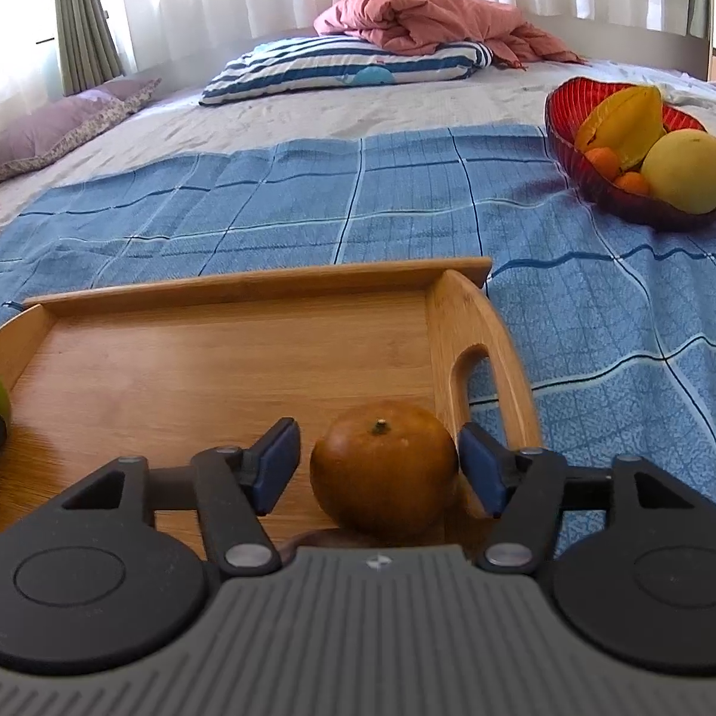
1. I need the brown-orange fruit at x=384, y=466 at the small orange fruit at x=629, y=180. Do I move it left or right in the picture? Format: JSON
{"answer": "right"}
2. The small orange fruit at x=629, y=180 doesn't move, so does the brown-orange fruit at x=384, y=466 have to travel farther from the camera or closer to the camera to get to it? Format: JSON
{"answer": "farther"}
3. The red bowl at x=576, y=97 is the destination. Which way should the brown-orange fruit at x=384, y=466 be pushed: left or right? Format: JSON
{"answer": "right"}
